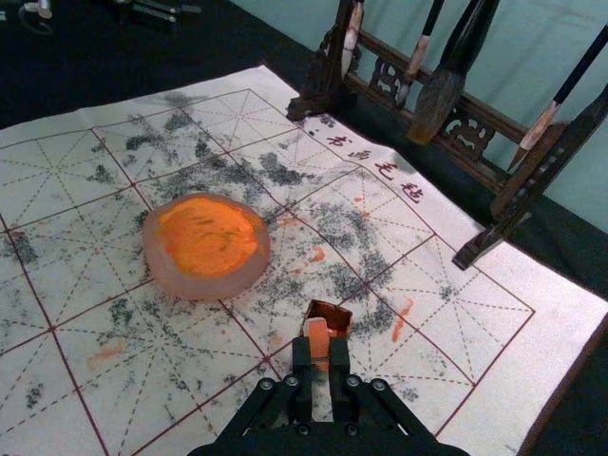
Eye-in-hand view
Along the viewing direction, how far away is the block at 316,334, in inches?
6.3 inches
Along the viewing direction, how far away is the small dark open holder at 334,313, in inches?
9.0 inches
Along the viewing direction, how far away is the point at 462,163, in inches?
13.3 inches
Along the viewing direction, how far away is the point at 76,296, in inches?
10.1 inches
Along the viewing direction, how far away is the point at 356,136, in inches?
17.1 inches
